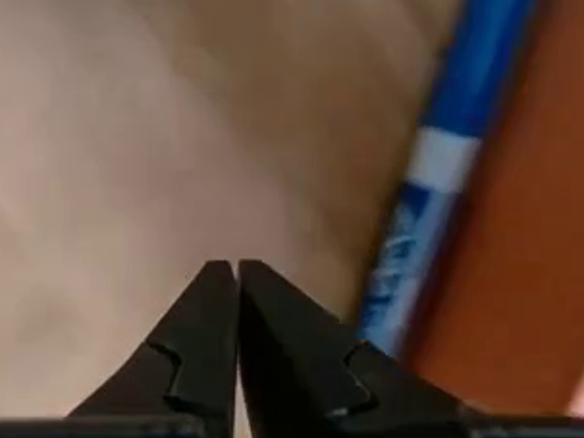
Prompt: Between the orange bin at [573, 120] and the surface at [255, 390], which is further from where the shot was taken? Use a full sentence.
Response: Given the surface at [255, 390] and the orange bin at [573, 120], the farther one from the lens is the orange bin at [573, 120].

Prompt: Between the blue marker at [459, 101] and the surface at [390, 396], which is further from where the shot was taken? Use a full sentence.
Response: Given the surface at [390, 396] and the blue marker at [459, 101], the farther one from the lens is the blue marker at [459, 101].

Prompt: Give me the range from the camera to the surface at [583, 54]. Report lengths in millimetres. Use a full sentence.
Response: The estimated depth of the surface at [583, 54] from the camera is 124 millimetres.

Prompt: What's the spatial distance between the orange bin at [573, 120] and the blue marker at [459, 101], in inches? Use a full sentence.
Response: From the orange bin at [573, 120] to the blue marker at [459, 101] it is 1 inch.

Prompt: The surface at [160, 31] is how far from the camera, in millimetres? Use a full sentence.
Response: The camera sees the surface at [160, 31] at a depth of 114 millimetres.

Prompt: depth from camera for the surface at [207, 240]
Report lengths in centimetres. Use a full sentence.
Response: Relative to the camera, the surface at [207, 240] sits at a depth of 13 centimetres.

